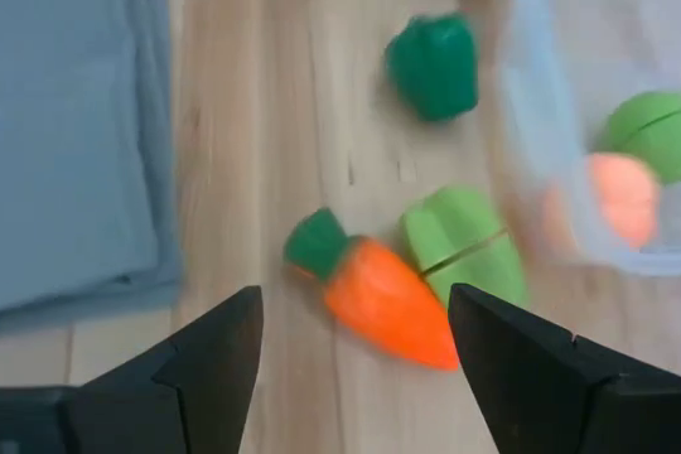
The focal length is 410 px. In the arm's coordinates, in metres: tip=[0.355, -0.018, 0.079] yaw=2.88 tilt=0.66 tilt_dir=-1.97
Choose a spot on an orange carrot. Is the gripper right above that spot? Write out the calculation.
Orange carrot: at (382, 299)
Going straight down, the gripper lands at: (319, 322)
Gap right in the picture ≈ 0.023 m
Gap up in the picture ≈ 0.008 m
Picture right, in the arm's axes = (cos(yaw), sin(yaw)) = (cos(2.88), sin(2.88)) = (-0.966, 0.259)
Picture up, in the arm's axes = (-sin(yaw), cos(yaw)) = (-0.259, -0.966)
Move = gap right × picture right + gap up × picture up = 0.023 × (-0.966, 0.259) + 0.008 × (-0.259, -0.966) = (-0.024, -0.002) m
New position = tip + move = (0.355, -0.018) + (-0.024, -0.002) = (0.331, -0.020) m
Distance to move = √((-0.024)² + (-0.002)²) = 0.024 m
Lined up (within 0.02 m)? 0.024 ≥ 0.02, so no
